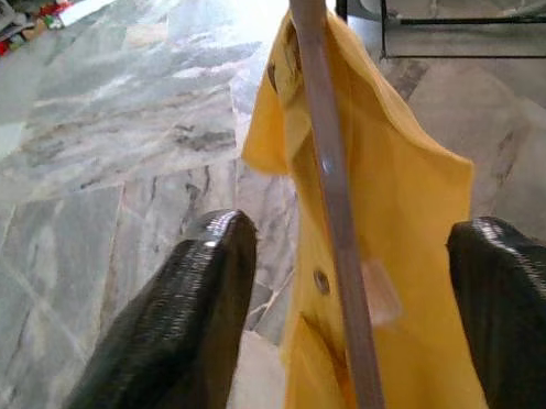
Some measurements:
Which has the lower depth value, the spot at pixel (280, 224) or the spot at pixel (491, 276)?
the spot at pixel (491, 276)
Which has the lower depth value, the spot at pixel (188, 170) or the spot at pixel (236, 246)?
the spot at pixel (236, 246)
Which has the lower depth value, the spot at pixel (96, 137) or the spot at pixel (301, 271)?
the spot at pixel (301, 271)
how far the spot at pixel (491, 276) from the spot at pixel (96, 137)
around 135.9 cm
